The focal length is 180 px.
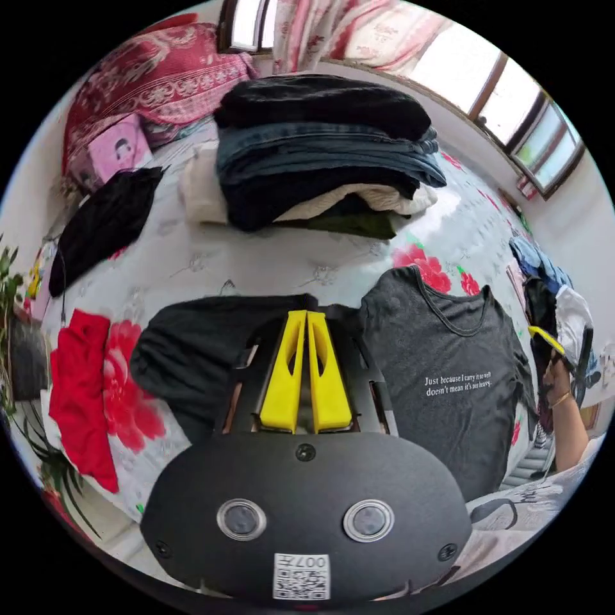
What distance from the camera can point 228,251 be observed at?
0.272 meters

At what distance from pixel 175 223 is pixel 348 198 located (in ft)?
1.120

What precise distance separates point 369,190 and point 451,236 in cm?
32.9

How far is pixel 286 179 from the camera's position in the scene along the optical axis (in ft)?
0.657

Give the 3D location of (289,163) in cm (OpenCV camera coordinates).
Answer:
(-2.6, -18.7, 17.8)

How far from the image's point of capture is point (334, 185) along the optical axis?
0.753ft

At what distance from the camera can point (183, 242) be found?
26.5 cm

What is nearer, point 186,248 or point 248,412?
point 248,412

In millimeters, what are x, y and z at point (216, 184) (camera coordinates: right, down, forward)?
(-164, -225, 244)

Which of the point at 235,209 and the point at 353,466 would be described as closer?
the point at 353,466

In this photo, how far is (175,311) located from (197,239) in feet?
0.447

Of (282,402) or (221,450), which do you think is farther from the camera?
(282,402)

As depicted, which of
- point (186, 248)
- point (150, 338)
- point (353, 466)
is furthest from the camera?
point (186, 248)

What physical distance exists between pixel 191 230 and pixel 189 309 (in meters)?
0.158

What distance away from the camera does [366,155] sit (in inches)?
7.12

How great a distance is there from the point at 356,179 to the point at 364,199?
0.072m

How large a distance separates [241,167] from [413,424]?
16.89 inches

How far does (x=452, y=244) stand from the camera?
0.384 meters

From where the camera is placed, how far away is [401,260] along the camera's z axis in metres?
0.324

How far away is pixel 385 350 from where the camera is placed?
0.255m

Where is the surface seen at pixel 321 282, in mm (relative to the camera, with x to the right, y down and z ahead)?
(18, -49, 281)

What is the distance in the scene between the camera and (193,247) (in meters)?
0.265

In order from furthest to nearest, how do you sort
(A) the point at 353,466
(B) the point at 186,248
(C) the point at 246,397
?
(B) the point at 186,248, (C) the point at 246,397, (A) the point at 353,466
